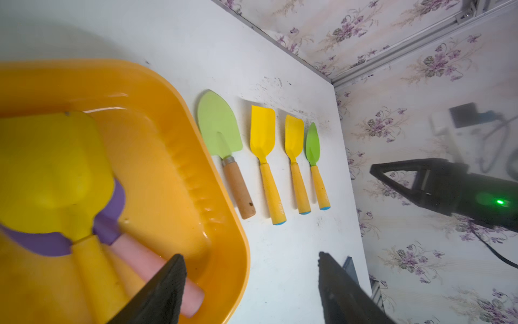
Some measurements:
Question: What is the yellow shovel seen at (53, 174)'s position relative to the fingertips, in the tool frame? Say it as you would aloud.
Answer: Left: seventeen centimetres, then up: one centimetre, then forward: six centimetres

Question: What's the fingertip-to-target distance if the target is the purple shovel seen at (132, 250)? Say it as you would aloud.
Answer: Fifteen centimetres

